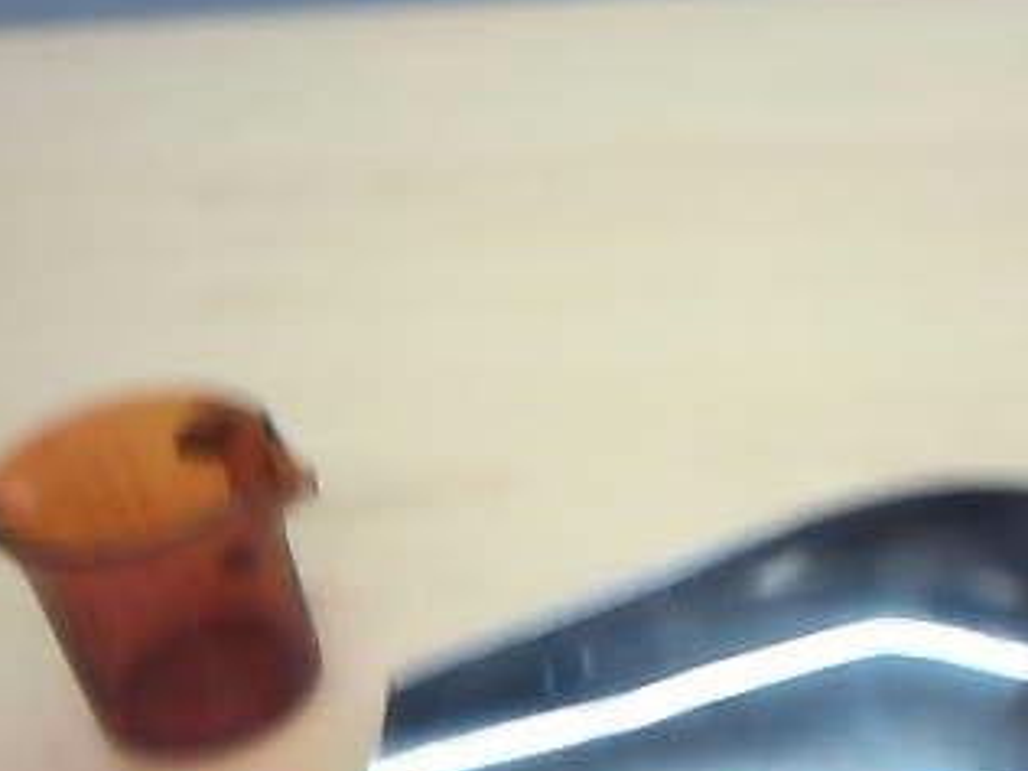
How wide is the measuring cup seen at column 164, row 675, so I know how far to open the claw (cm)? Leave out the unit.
5.8
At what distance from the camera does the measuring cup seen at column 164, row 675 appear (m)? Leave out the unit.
0.300
